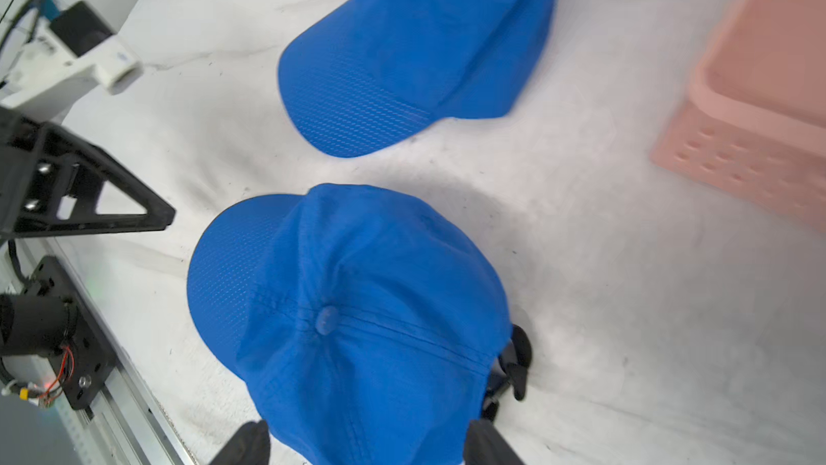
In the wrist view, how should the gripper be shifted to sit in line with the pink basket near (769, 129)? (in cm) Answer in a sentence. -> Move the gripper 18.0 cm right and 6.2 cm up.
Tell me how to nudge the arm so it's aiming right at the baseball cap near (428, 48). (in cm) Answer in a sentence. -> 4.4 cm right and 9.5 cm up should do it.
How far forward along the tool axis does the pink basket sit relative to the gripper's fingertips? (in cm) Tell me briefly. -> The pink basket: 9.8 cm.
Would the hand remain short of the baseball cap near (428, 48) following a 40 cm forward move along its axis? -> no
